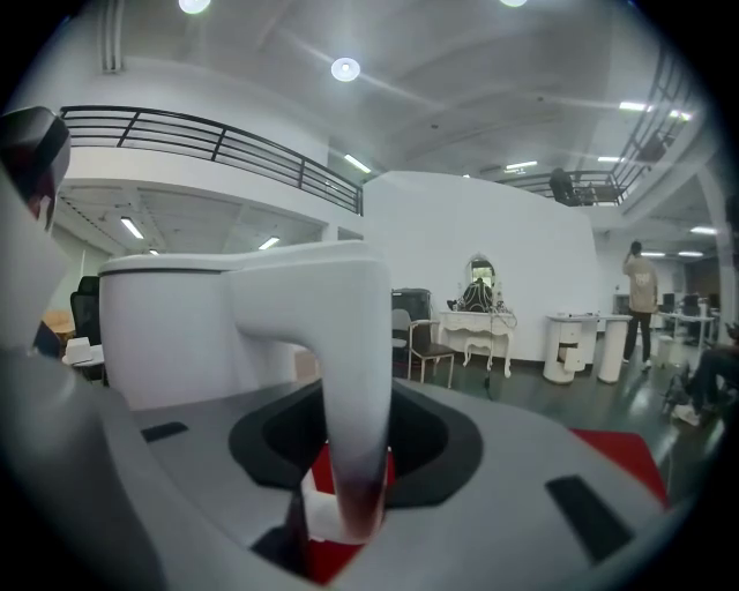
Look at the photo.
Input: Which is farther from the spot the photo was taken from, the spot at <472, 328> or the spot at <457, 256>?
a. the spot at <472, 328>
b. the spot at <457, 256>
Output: b
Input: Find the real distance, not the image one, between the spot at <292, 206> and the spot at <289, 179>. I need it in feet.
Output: 2 ft
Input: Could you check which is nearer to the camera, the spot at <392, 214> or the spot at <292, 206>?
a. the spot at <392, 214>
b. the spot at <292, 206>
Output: b
